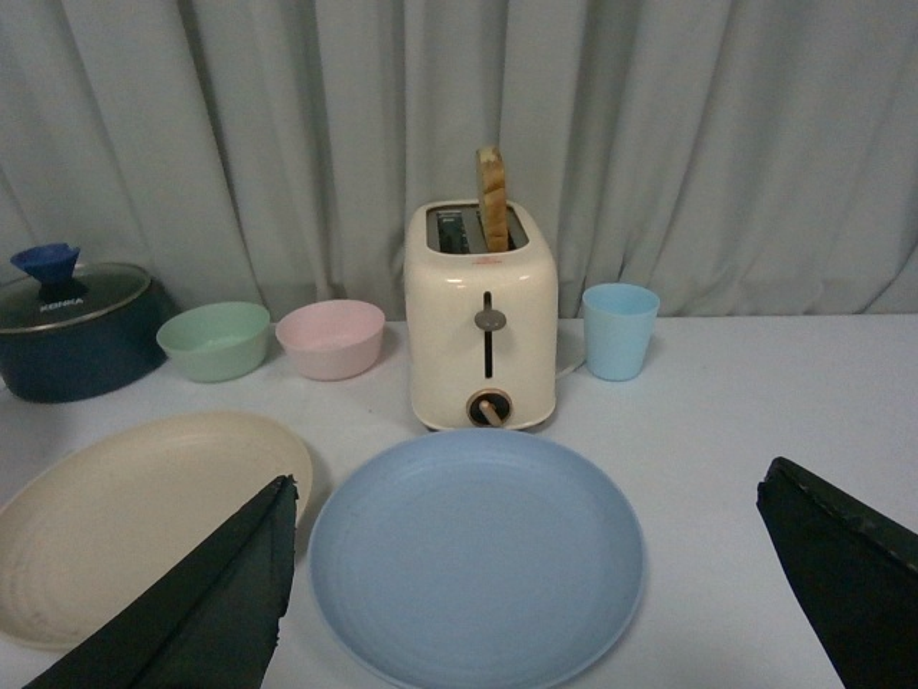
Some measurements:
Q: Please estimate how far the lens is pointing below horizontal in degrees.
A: 30 deg.
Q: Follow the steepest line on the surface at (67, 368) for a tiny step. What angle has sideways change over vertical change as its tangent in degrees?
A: 5 deg.
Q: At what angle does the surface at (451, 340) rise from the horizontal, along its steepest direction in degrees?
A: 89 deg.
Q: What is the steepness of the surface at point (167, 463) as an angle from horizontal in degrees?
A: 6 deg.
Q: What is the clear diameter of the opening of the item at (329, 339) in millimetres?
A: 114 millimeters.
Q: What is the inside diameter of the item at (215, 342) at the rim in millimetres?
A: 114 millimeters.
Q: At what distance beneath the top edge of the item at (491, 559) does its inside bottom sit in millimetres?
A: 23 millimeters.
